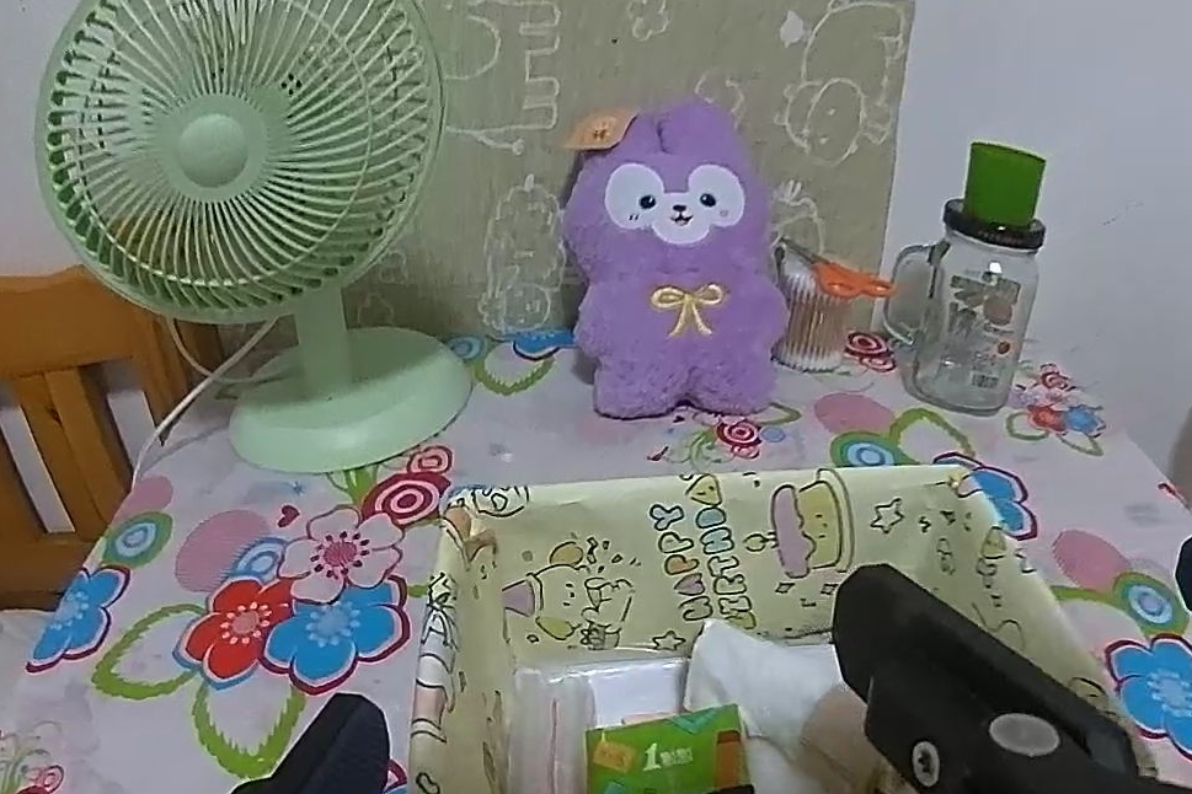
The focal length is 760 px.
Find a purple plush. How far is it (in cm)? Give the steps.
Position in the image: (666, 220)
Endpoints: (582, 272), (769, 250)
Span in the image = sqrt((769 - 582)^2 + (272 - 250)^2) = 188 px
Actual span ≈ 12.5 cm
Depth = focal length * actual span / span in the image = 760 * 12.5 / 188 = 50.5 cm
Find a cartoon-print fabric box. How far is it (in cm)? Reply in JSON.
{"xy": [625, 564], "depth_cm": 27.7}
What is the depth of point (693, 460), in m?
0.457
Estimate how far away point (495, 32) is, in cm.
45.9
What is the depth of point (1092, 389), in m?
0.704
